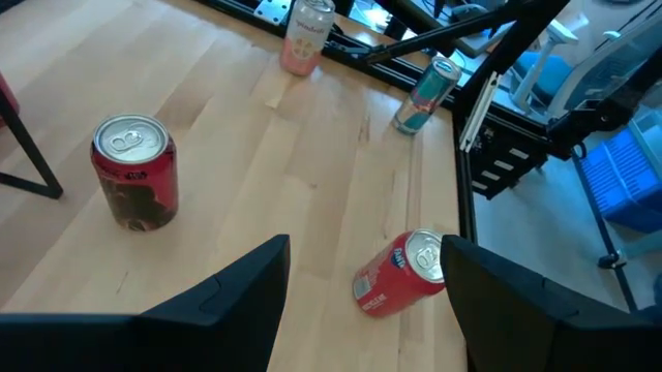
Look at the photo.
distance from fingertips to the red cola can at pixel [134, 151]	0.245 metres
